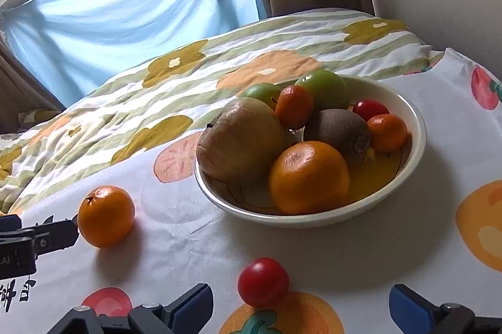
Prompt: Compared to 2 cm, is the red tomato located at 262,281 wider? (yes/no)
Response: yes

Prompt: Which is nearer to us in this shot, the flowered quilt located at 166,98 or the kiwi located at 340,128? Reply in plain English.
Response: Checking the flowered quilt against the kiwi located at 340,128, the one with less depth is the kiwi.

